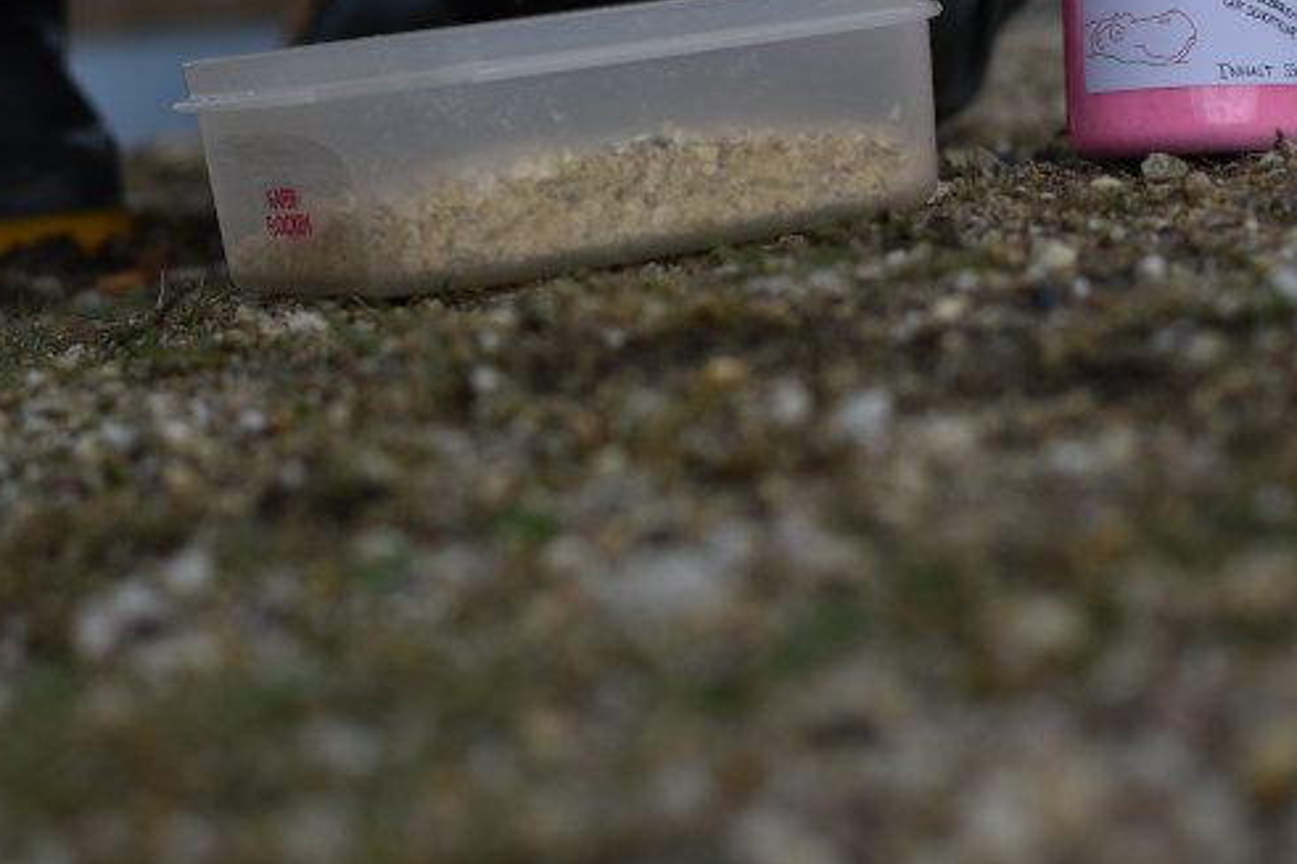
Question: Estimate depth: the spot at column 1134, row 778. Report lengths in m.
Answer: approx. 0.470 meters

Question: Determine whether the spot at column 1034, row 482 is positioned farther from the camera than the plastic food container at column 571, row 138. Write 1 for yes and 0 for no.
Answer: 0

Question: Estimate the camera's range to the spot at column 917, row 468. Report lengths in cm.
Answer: approx. 54.5 centimeters

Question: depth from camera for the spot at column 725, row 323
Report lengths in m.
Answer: approx. 0.627 meters

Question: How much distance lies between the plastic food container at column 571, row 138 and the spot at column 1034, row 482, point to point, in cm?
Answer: approx. 19.0 centimeters

